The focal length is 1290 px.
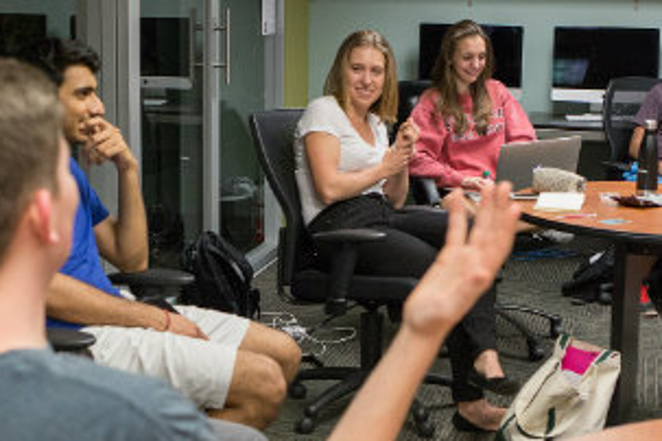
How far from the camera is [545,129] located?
6.25 meters

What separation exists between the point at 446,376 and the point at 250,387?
155cm

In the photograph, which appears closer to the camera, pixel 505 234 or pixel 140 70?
pixel 505 234

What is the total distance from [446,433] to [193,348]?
1.31 metres

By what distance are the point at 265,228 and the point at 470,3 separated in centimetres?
166

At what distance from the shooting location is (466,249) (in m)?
1.33

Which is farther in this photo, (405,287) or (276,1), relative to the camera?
(276,1)

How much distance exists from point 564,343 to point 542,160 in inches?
45.1

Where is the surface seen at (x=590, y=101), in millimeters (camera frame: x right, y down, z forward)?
(1339, -613, 6599)

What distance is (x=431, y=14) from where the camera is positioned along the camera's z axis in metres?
6.90

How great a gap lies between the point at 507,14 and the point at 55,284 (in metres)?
4.42

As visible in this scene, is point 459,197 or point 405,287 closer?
point 459,197

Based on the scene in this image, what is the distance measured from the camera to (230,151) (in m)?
6.06

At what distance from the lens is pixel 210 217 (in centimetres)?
572

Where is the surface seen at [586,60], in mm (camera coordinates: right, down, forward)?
(1317, -827, 6598)

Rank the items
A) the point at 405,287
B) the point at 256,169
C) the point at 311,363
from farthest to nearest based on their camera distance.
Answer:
the point at 256,169 > the point at 311,363 > the point at 405,287

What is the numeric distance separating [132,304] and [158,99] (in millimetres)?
2343

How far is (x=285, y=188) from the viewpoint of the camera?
3.93 m

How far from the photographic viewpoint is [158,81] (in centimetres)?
514

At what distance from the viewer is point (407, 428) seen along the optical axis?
155 inches

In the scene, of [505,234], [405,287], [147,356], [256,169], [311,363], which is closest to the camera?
[505,234]

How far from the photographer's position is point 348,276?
3.73 metres

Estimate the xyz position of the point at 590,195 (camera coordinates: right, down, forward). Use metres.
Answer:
(0.83, -0.08, 4.11)
